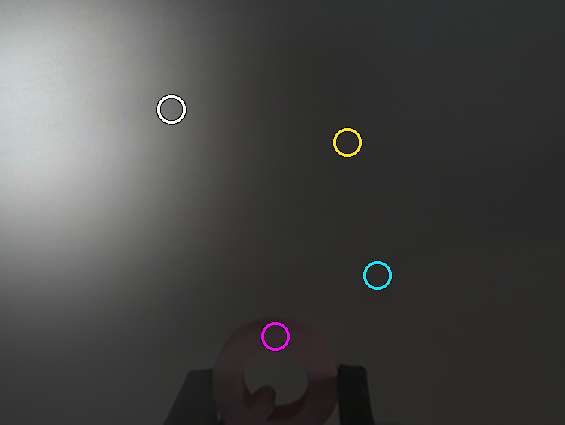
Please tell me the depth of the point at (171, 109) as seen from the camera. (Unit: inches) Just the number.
9.7
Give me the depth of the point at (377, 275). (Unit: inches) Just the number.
10.5
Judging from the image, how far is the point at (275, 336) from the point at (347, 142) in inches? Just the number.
4.8
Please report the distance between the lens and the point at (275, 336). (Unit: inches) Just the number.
5.8
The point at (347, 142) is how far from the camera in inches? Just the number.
9.8
